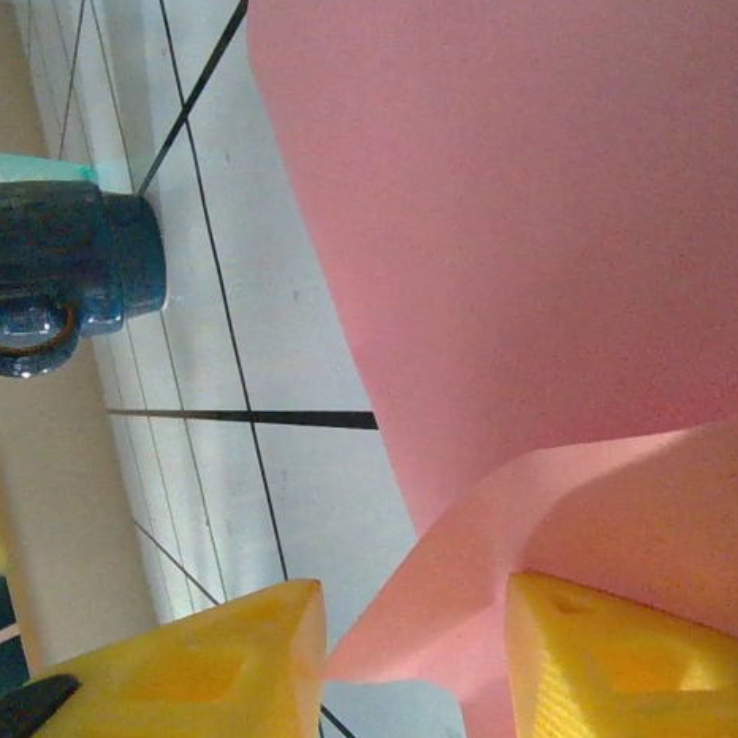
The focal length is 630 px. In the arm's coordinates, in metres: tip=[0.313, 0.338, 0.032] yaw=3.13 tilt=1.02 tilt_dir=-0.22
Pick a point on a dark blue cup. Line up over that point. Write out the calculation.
Dark blue cup: at (40, 265)
Where the gripper would land: (506, 571)
Gap right in the image ≈ -0.202 m
Gap up in the image ≈ 0.038 m
Image right, in the arm's axes = (cos(yaw), sin(yaw)) = (cos(3.13), sin(3.13)) = (-1.000, 0.012)
Image up, in the arm's axes = (-sin(yaw), cos(yaw)) = (-0.012, -1.000)
Move = gap right · image right + gap up · image up = -0.202 · (-1.000, 0.012) + 0.038 · (-0.012, -1.000) = (0.202, -0.040) m
Target = tip + move = (0.313, 0.338) + (0.202, -0.040) = (0.515, 0.298) m
Length of the move = √(0.202² + (-0.040)²) = 0.206 m
Lined up already (within 0.02 m)? 0.206 ≥ 0.02, so no
